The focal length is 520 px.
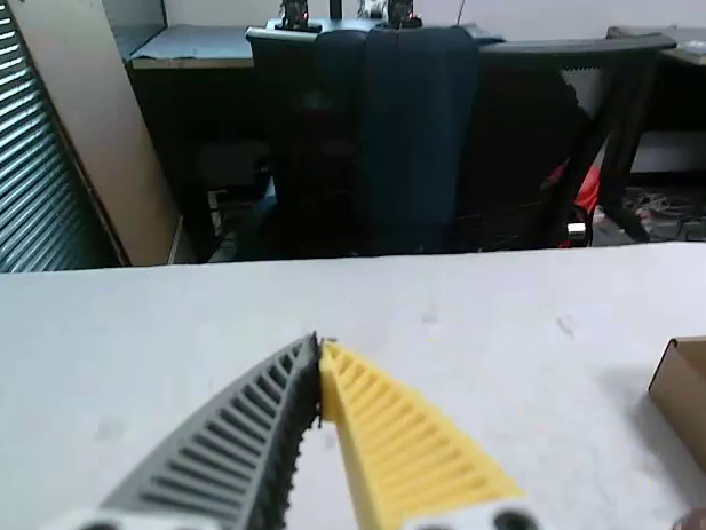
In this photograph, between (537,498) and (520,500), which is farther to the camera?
(537,498)

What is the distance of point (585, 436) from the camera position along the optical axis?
0.324 metres

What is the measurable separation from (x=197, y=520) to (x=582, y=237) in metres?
0.838

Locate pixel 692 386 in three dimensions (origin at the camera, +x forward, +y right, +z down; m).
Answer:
(0.308, 0.203, 0.072)

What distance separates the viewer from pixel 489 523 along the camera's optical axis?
72 millimetres

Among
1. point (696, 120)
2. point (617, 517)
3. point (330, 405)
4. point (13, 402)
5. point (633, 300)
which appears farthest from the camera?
point (696, 120)

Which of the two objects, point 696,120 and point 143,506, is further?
point 696,120

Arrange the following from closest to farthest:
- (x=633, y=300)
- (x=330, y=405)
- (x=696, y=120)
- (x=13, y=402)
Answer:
(x=330, y=405)
(x=13, y=402)
(x=633, y=300)
(x=696, y=120)

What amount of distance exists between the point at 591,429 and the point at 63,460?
0.329 m

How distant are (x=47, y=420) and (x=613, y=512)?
1.154 ft

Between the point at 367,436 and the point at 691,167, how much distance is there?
8.790 ft

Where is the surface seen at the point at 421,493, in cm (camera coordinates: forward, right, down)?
(8.0, 1.1, 3.5)

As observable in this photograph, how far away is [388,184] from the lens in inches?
20.32

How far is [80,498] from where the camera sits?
295 millimetres

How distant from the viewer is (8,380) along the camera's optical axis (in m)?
0.376

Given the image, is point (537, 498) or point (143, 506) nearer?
point (143, 506)

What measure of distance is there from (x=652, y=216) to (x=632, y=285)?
189.1 cm

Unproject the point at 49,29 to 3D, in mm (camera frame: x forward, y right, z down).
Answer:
(793, -463, -360)

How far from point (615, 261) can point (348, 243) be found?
0.278m

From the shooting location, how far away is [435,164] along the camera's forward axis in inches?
19.92

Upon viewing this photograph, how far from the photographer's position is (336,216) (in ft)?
1.978

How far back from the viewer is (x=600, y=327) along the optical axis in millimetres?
414

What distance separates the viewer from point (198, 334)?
417mm
